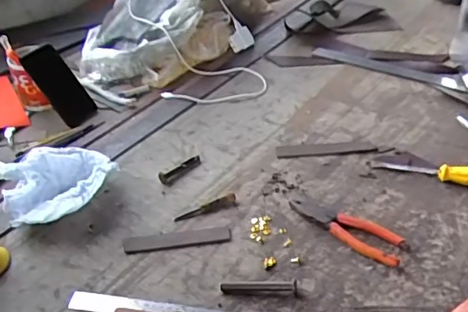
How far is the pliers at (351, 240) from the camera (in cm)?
68.9
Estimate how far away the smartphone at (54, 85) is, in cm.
96.0
